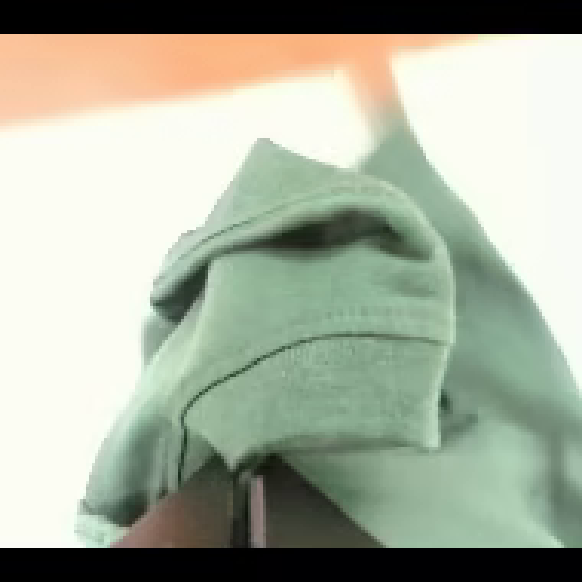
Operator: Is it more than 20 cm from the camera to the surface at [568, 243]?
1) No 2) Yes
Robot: 2
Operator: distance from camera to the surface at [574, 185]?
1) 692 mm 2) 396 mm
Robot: 2
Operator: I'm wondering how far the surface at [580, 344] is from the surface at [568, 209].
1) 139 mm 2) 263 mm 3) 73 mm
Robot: 3
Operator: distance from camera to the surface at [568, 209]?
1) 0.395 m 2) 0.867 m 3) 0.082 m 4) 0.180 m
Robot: 1
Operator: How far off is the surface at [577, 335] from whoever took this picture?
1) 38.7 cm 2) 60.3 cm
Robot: 1
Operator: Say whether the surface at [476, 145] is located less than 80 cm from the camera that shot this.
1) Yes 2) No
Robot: 1
